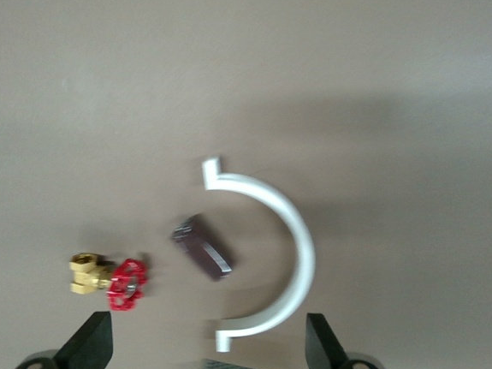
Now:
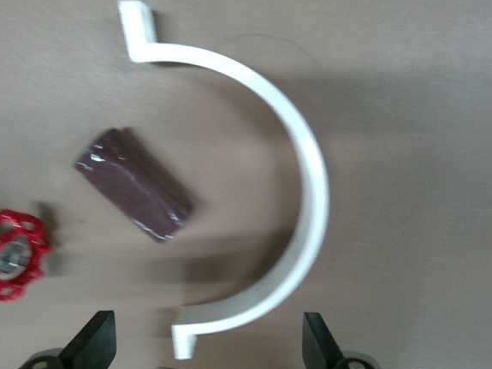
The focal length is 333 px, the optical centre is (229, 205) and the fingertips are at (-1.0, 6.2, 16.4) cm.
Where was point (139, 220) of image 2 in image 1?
[203, 268]
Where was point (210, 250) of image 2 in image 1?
[242, 286]
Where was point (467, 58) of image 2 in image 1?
[402, 195]
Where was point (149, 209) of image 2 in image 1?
[210, 263]
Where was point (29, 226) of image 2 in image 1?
[139, 267]
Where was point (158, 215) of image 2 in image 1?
[215, 266]
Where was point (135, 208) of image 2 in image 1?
[202, 261]
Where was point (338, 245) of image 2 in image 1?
[320, 287]
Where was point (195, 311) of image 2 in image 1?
[230, 322]
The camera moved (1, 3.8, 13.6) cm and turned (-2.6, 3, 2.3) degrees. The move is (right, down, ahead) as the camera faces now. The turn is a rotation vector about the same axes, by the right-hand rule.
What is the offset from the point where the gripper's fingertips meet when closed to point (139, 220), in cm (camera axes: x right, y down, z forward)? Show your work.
Match in image 1: (203, 268)
Lens distortion: small
Corrected for the turn = (203, 268) rotated by (2.6, -3, -2.3) degrees = (188, 254)
Parallax in x = 188 - 139 = 49 px
Pixels from centre = 188 - 229 = -41 px
Depth = (focal length * move right - pixels from centre * move ahead) / parallax = (333 * 1 - (-41) * 13.6) / 49 = (333 - (-557.6)) / 49 = 890.6 / 49 = 18.2 cm
Right of the camera = (x - centre x) * depth / focal length = (139 - 229) * 18.2 / 333 = -4.9 cm
Down from the camera = (y - centre y) * depth / focal length = (220 - 205) * 18.2 / 333 = 0.8 cm
Offset = (right, down, depth) - fingertips = (-4.9, 0.8, 18.2) - (-1.0, 6.2, 16.4) = (-3.9, -5.4, 1.8) cm
If I closed now, would that point be between the fingertips? no
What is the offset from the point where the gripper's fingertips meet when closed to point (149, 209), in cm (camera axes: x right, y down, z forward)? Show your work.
Match in image 1: (210, 263)
Lens distortion: small
Corrected for the turn = (210, 263) rotated by (2.6, -3, -2.3) degrees = (195, 249)
Parallax in x = 195 - 149 = 46 px
Pixels from centre = 195 - 229 = -34 px
Depth = (focal length * move right - pixels from centre * move ahead) / parallax = (333 * 1 - (-34) * 13.6) / 46 = (333 - (-462.4)) / 46 = 795.4 / 46 = 17.3 cm
Right of the camera = (x - centre x) * depth / focal length = (149 - 229) * 17.3 / 333 = -4.2 cm
Down from the camera = (y - centre y) * depth / focal length = (209 - 205) * 17.3 / 333 = 0.2 cm
Offset = (right, down, depth) - fingertips = (-4.2, 0.2, 17.3) - (-1.0, 6.2, 16.4) = (-3.2, -6.0, 0.9) cm
If I closed now, would that point be between the fingertips? no
